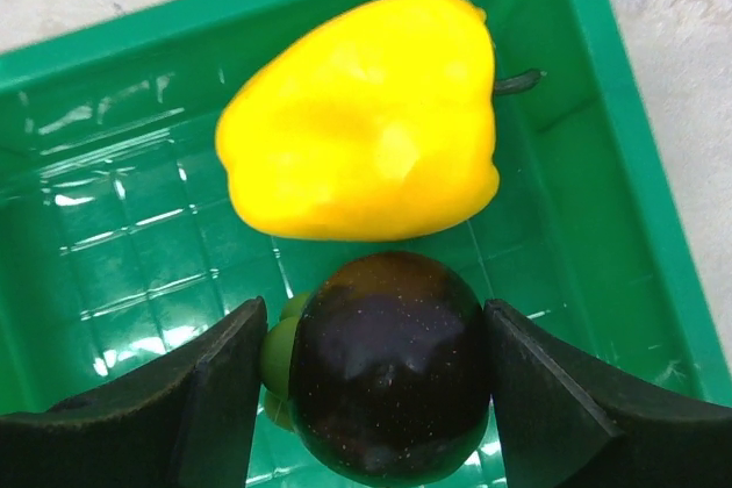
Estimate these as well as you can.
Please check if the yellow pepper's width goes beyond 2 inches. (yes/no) Yes.
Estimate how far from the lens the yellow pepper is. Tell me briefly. Its depth is about 5.4 inches.
